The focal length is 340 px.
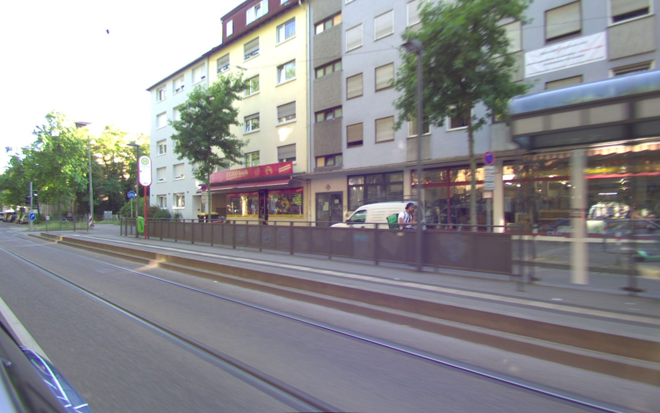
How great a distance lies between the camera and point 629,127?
5.00m

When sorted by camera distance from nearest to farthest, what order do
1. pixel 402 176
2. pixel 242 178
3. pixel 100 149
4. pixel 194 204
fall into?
1. pixel 402 176
2. pixel 242 178
3. pixel 194 204
4. pixel 100 149

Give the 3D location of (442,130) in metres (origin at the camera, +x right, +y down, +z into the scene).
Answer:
(5.57, -3.41, 16.22)

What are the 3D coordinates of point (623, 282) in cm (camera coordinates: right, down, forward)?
(581, 146, 667)

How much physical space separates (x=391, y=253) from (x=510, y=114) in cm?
375

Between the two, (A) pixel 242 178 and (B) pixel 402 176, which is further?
(A) pixel 242 178

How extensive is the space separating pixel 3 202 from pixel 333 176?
85.3 m

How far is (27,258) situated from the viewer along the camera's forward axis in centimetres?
1186

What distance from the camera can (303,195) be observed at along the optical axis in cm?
2692

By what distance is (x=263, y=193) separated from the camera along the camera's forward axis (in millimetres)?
28769

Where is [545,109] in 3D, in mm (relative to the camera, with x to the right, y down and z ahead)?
(2897, -1221, 4504)

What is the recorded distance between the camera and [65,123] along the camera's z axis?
41569 millimetres

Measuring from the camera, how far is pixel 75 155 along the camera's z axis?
141ft

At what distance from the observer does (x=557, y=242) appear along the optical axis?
12.8 metres

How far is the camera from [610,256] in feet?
31.3

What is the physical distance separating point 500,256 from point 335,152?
1518cm

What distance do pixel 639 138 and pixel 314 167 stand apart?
17.8 metres

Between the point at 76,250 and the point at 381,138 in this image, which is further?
the point at 381,138

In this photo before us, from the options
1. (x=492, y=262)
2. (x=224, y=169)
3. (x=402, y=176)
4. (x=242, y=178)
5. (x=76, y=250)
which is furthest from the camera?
(x=224, y=169)

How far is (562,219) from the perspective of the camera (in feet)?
43.3

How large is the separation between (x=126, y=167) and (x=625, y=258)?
214ft

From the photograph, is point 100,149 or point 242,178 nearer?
point 242,178

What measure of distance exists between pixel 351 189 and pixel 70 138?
41.4 meters
